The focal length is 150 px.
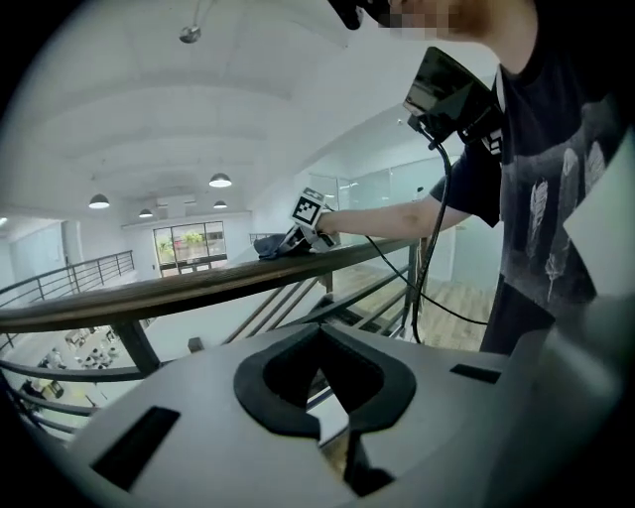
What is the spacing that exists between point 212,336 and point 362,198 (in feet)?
12.645

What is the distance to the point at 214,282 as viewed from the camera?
0.857 feet

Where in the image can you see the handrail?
(188, 285)

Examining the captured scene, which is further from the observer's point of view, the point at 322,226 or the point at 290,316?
the point at 290,316

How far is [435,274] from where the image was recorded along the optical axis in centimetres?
239.7

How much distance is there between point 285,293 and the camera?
189.2 centimetres

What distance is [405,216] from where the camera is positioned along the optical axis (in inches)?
12.89

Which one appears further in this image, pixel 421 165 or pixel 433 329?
pixel 421 165

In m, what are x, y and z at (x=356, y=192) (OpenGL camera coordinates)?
(0.968, 1.479, -3.555)

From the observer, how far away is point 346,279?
282.7 cm

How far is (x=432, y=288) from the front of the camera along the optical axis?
2.102 m

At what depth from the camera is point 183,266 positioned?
525.3cm

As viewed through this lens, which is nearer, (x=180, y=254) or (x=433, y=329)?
(x=433, y=329)

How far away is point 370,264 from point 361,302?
6.278 ft

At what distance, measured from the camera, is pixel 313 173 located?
310.9 centimetres

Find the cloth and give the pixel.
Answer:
[280, 248]

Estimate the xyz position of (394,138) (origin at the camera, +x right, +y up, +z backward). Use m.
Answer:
(1.554, 2.316, -2.429)

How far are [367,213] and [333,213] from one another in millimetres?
84

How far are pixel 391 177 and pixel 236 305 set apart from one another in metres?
3.515
